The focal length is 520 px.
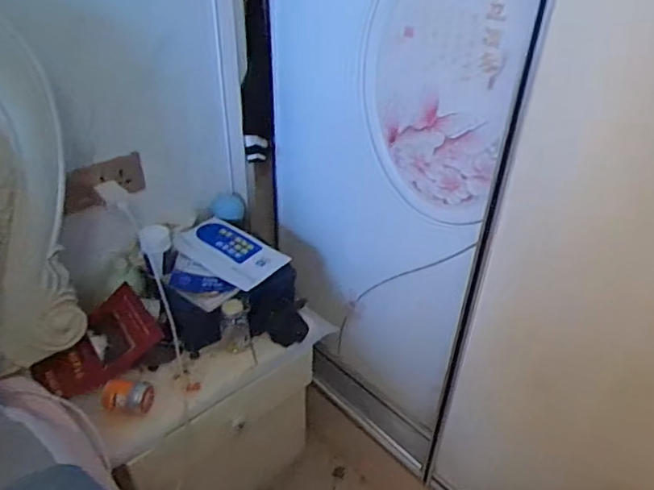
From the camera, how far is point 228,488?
1.13 metres

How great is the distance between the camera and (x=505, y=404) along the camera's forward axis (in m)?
0.82

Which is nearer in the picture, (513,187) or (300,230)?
(513,187)

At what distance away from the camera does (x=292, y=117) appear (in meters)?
1.06

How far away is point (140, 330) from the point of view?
0.94 meters

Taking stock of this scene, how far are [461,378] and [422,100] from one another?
0.45m

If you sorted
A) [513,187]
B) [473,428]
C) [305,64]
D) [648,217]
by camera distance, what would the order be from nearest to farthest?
1. [648,217]
2. [513,187]
3. [473,428]
4. [305,64]

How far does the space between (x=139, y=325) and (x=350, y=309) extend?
1.423 feet

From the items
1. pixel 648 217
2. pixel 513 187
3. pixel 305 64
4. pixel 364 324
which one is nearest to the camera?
pixel 648 217

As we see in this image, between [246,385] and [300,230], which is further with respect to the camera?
[300,230]

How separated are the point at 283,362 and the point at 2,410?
0.47 meters

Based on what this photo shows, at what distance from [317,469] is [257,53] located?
98.7 cm

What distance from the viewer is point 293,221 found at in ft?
3.93

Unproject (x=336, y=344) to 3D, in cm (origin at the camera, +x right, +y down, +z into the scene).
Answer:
(2.2, 23.2, 121.6)

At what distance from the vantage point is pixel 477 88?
28.11 inches

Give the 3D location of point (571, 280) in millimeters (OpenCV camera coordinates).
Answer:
(304, 45, 650)

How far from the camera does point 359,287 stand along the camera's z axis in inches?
44.13

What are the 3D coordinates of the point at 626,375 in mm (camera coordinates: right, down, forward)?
(371, 161, 646)

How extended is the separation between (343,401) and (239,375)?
0.44 meters

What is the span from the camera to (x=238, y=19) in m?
0.96

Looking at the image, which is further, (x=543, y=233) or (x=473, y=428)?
(x=473, y=428)

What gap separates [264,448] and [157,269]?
465 millimetres

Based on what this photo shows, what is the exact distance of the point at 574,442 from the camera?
0.74 meters
